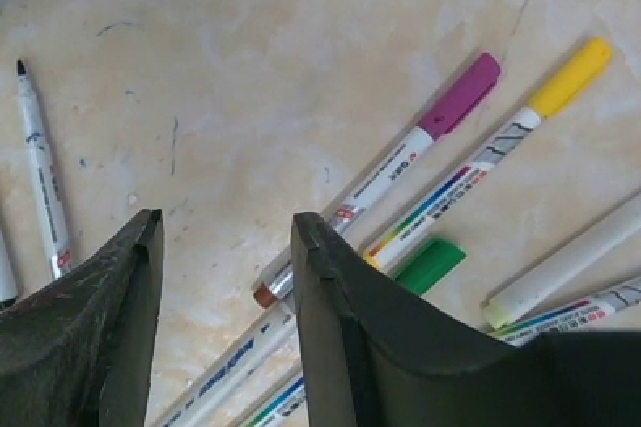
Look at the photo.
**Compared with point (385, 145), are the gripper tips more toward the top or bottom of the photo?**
The gripper tips are nearer the bottom of the photo than point (385, 145).

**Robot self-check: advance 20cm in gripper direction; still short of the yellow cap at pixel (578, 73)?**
No.

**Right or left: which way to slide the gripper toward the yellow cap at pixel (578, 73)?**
From what I can see, right.

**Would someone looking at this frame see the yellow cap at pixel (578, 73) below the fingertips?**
No.

